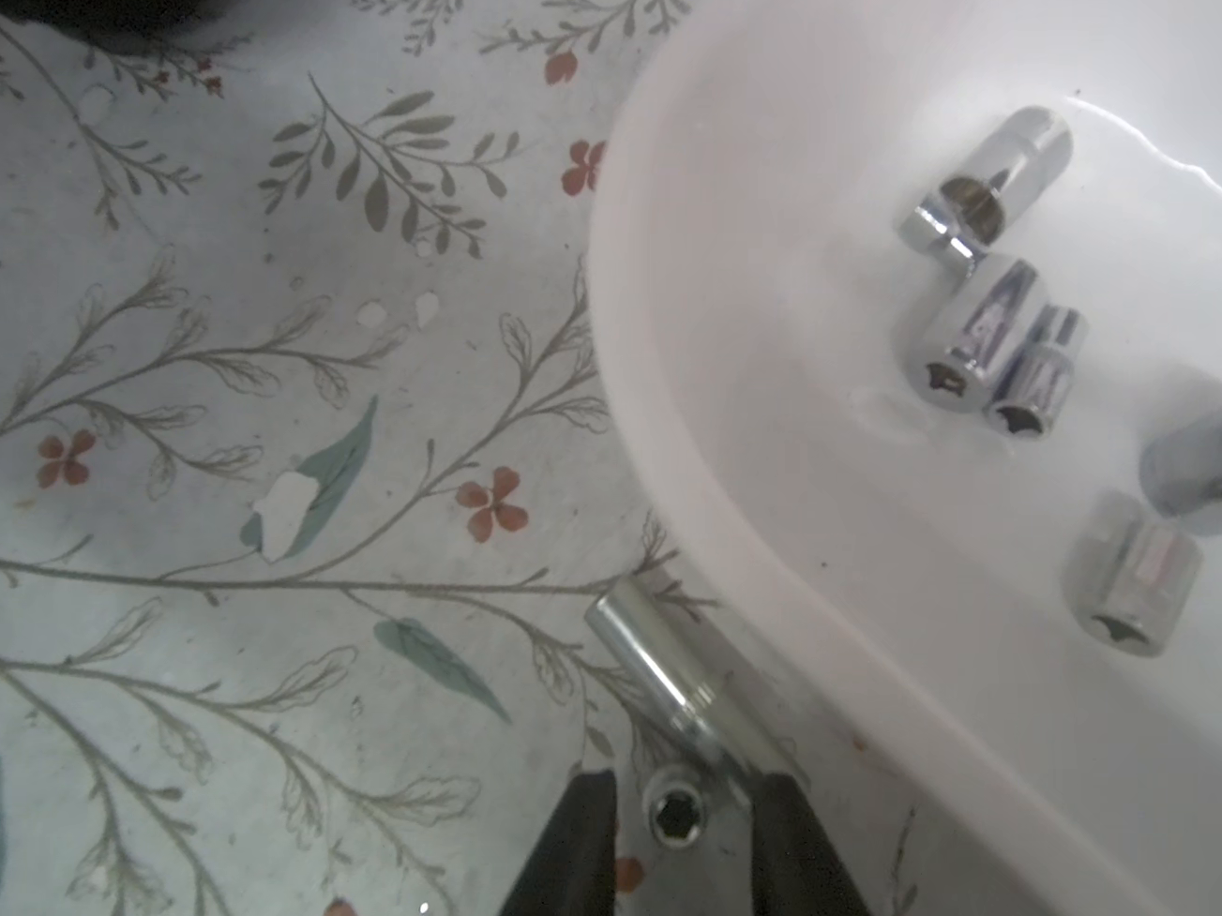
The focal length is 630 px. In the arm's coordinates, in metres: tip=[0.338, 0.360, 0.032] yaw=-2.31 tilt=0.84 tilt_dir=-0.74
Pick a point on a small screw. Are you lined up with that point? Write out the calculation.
Small screw: at (677, 818)
Spot straight below the gripper: (681, 800)
Gap right in the image ~ 0.000 m
Gap up in the image ~ -0.003 m
Image right, in the arm's axes = (cos(yaw), sin(yaw)) = (cos(-2.31), sin(-2.31)) = (-0.674, -0.739)
Image up, in the arm's axes = (-sin(yaw), cos(yaw)) = (0.739, -0.674)
Move = gap right * image right + gap up * image up = 0.000 * (-0.674, -0.739) + (-0.003) * (0.739, -0.674) = (-0.002, 0.002) m
Goal = tip + move = (0.338, 0.360) + (-0.002, 0.002) = (0.336, 0.362) m
Distance to move = sqrt((-0.002)**2 + 0.002**2) = 0.003 m
Lined up (within 0.02 m)? 0.003 < 0.02, so yes
